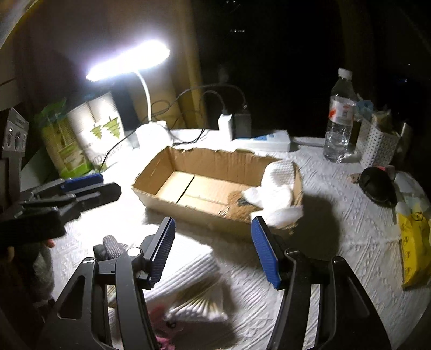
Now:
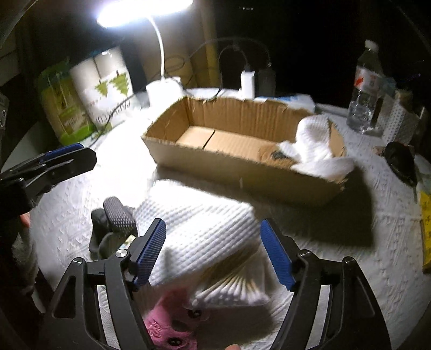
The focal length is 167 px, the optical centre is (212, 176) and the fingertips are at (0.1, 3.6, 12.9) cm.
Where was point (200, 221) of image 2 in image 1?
[172, 260]
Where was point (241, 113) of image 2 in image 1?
[215, 161]
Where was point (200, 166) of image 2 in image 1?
[177, 213]
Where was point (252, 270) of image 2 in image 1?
[214, 295]
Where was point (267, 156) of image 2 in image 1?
[233, 203]
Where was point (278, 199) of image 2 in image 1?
[243, 239]
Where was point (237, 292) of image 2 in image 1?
[200, 310]
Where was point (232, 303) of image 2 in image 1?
[196, 318]
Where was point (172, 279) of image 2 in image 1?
[152, 298]
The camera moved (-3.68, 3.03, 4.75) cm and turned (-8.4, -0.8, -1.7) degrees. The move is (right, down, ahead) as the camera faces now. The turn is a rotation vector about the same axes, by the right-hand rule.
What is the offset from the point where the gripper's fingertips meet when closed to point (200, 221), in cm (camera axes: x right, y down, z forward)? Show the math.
In image 1: (172, 260)
Lens distortion: too large to triangulate
Estimated depth ≈ 14.3 cm
Right of the camera ≈ -1.1 cm
Down from the camera ≈ 4.0 cm
Offset = (right, down, depth) − fingertips = (-1.1, 4.0, 14.3) − (0.1, 3.6, 12.9) = (-1.2, 0.4, 1.4) cm
Between the fingers? maybe
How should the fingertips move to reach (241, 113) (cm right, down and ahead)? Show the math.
In image 1: (215, 161)
Lens distortion: too large to triangulate
Estimated depth ≈ 25.8 cm
Right of the camera ≈ 4.7 cm
Down from the camera ≈ -10.4 cm
Offset = (right, down, depth) − fingertips = (4.7, -10.4, 25.8) − (0.1, 3.6, 12.9) = (4.6, -14.0, 12.9) cm
Between the fingers? no
